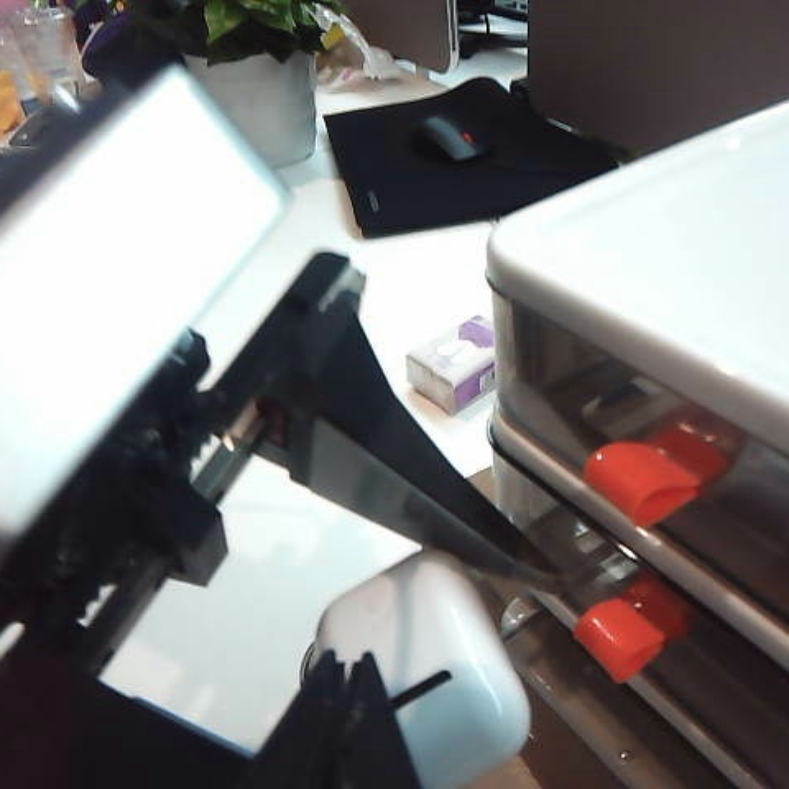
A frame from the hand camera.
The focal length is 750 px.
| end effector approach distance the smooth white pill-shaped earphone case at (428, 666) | 0.04 m |
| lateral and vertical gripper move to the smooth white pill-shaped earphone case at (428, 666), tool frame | right by 0.01 m, down by 0.05 m |
